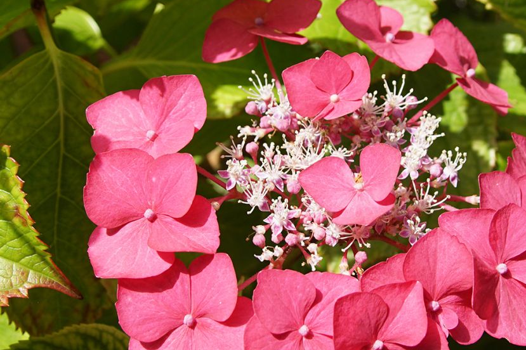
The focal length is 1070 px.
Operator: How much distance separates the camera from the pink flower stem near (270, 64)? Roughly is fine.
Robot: 32 centimeters.
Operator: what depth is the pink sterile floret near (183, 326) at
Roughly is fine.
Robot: 29 centimeters.
